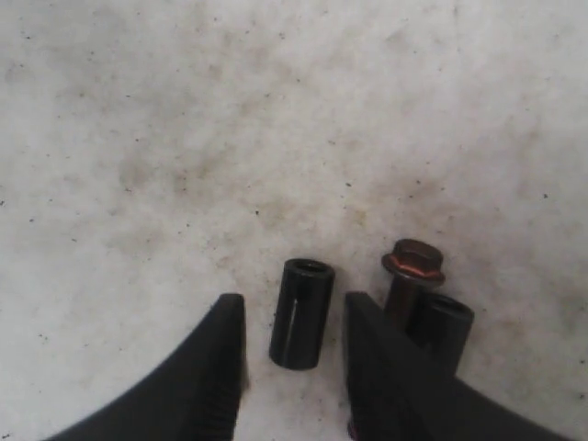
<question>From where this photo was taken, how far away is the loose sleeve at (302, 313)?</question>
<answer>15 centimeters</answer>
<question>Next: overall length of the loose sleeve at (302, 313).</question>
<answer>4 centimeters</answer>
